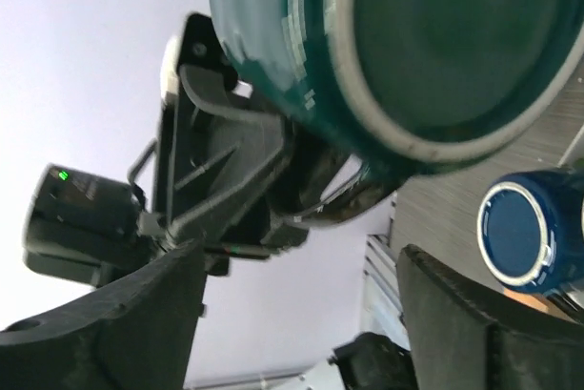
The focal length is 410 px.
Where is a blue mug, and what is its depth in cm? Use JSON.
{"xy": [536, 258], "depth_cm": 25.4}
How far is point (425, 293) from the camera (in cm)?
11.4
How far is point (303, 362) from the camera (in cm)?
81.6
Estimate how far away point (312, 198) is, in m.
0.164
